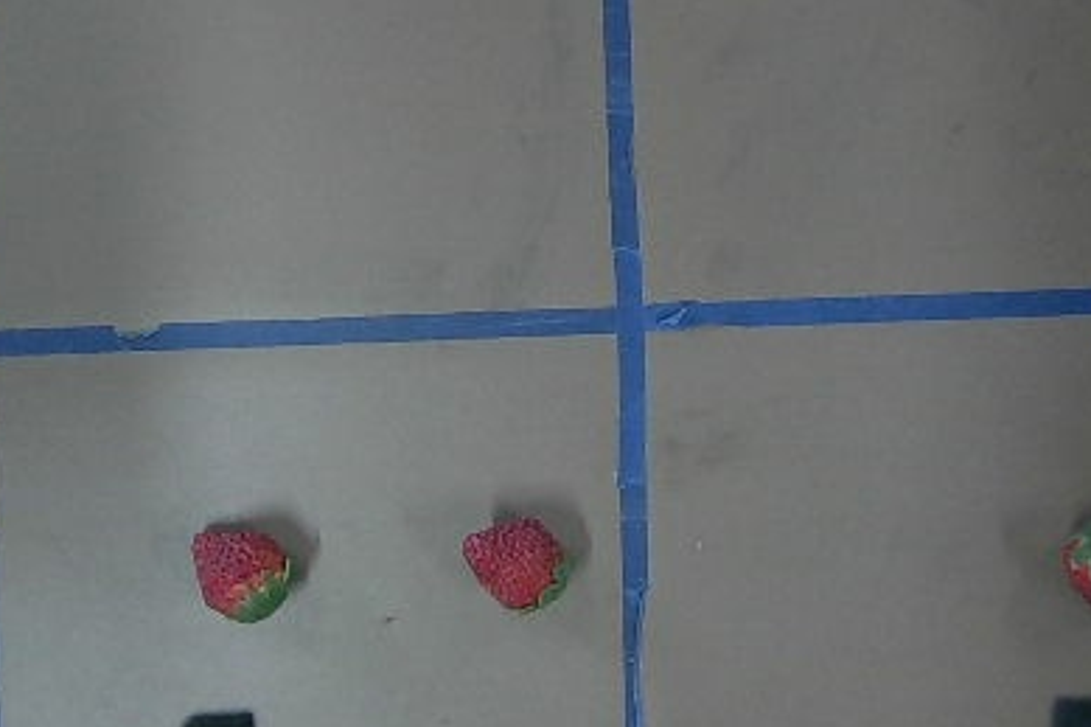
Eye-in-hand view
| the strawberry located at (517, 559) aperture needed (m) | 0.029 |
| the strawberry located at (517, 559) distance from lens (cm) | 45.4 |
